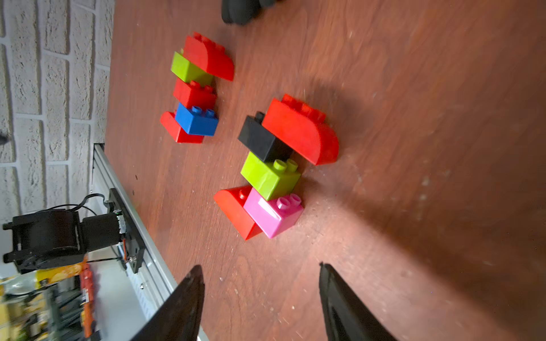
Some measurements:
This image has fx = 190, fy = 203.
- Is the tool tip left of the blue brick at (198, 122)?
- No.
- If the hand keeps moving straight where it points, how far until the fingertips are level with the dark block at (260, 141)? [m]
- 0.068 m.
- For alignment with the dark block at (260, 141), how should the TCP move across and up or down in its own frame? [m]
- Left 0.003 m, then up 0.042 m.
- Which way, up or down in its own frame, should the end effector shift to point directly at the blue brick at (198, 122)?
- Up.
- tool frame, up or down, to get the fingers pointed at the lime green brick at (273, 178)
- Up.
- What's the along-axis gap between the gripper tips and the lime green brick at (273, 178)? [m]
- 0.051 m.
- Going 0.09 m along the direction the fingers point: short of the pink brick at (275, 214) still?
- No.
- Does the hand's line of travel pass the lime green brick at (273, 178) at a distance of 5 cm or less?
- Yes.
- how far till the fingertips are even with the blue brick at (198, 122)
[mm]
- 128 mm.
